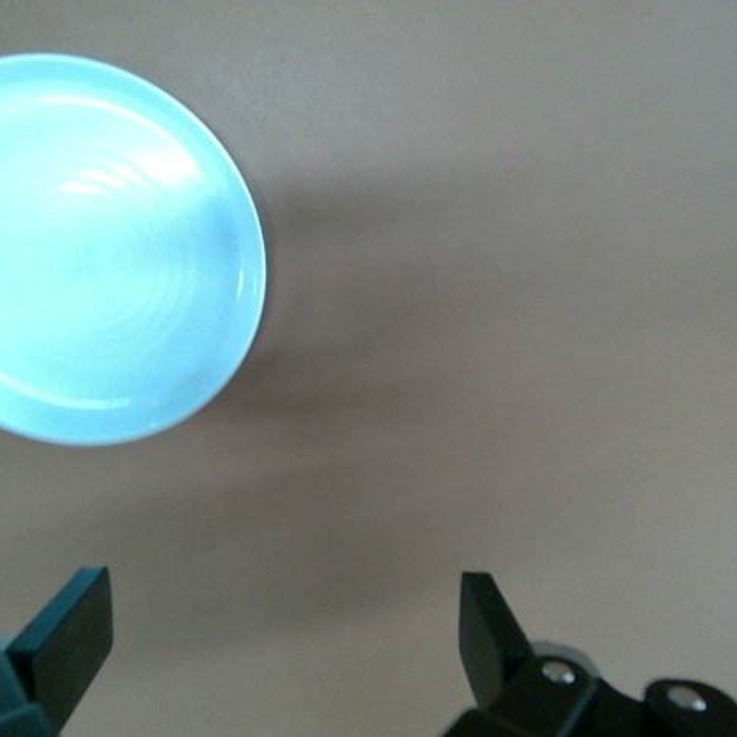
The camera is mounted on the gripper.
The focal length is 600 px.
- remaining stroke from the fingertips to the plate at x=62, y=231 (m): 0.148
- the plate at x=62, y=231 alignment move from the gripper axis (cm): left by 12.3, up by 11.4
